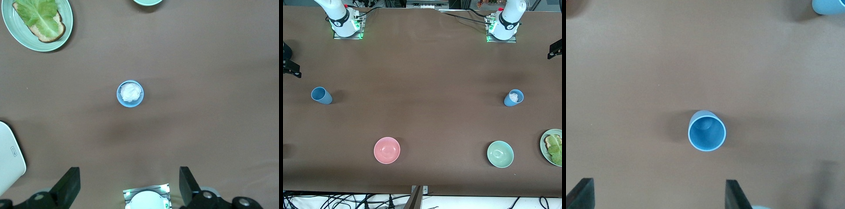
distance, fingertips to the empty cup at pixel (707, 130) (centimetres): 41
